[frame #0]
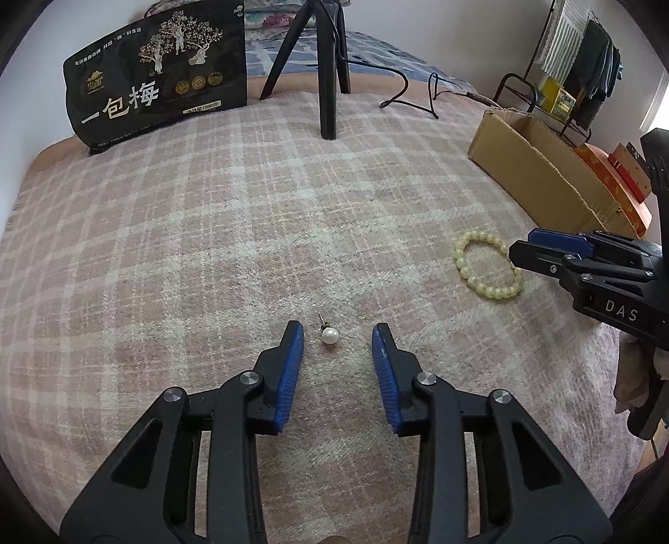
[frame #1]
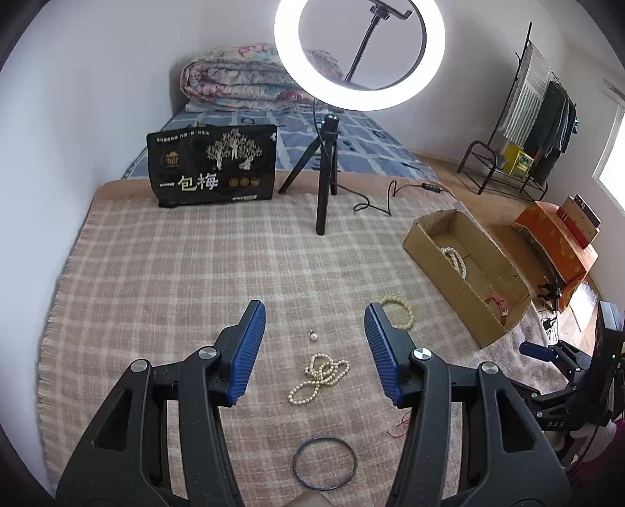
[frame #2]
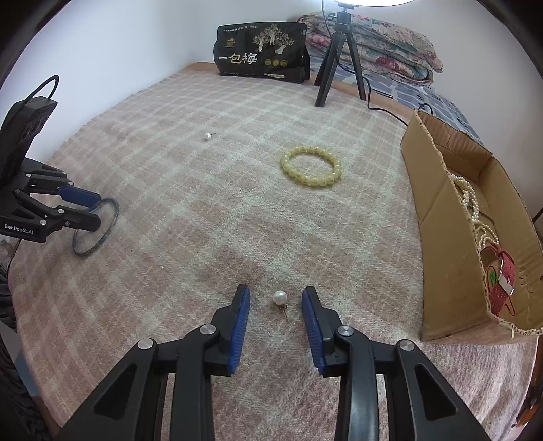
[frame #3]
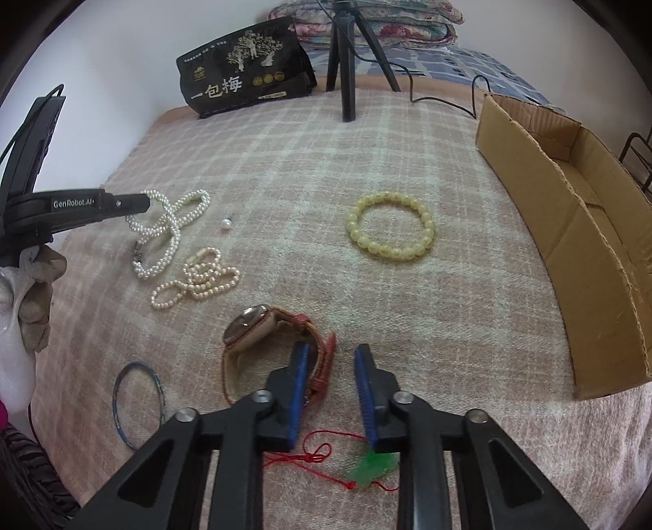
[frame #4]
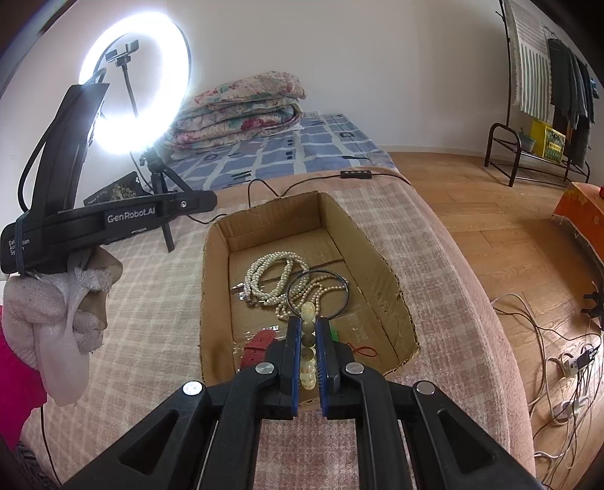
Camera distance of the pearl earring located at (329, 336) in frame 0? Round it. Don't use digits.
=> five inches
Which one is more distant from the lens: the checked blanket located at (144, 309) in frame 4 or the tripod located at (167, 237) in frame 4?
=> the tripod
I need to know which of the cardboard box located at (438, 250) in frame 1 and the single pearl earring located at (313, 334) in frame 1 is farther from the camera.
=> the cardboard box
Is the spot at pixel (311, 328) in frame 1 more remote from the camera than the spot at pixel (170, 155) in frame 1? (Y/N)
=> N
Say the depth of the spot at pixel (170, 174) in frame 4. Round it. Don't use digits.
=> fifteen inches
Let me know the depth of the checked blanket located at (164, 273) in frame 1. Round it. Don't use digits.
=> twelve inches
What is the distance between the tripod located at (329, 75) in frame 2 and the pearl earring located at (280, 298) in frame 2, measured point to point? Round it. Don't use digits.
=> fourteen inches
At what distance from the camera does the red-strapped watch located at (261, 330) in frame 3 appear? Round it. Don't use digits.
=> five inches
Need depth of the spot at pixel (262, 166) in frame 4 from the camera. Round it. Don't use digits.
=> twenty-six inches
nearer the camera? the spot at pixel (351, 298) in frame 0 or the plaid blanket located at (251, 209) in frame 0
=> the spot at pixel (351, 298) in frame 0
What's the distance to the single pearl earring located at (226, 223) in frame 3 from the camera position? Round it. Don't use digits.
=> seven inches
